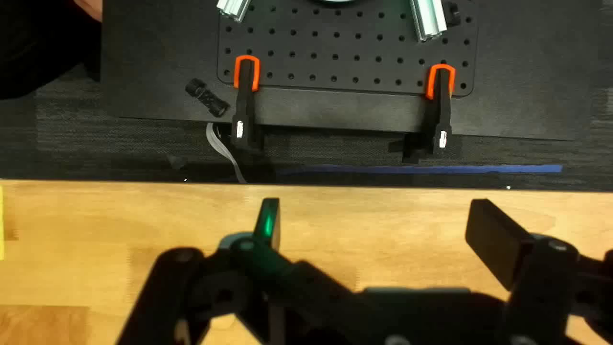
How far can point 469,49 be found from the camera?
46.6 cm

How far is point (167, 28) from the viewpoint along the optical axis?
480 mm

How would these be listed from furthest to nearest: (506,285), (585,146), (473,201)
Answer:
(585,146) > (473,201) > (506,285)

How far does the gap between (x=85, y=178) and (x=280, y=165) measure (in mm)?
668

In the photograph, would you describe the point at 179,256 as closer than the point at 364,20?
Yes

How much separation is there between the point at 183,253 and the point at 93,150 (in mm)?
1286

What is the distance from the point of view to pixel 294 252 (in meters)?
0.41

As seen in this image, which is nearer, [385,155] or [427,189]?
[427,189]

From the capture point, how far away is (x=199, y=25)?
1.566ft

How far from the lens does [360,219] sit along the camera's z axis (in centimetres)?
40.9

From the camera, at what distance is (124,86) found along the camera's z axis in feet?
1.59

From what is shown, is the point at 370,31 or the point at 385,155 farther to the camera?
the point at 385,155

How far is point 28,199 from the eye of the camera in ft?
1.36

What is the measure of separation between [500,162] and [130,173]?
1237 mm

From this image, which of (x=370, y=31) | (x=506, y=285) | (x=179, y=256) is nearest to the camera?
(x=179, y=256)

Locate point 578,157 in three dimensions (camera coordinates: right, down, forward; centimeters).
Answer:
(88.6, -5.4, 115.4)

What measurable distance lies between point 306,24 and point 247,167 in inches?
30.02

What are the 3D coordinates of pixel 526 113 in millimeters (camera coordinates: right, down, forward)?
(297, -82, 478)

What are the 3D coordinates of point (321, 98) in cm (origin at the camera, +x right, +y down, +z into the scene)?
(1.7, -10.1, 47.2)

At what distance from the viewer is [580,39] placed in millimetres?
474

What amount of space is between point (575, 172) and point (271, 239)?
136.4 centimetres

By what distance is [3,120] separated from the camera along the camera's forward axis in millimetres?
1194

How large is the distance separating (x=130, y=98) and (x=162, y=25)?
10.9cm
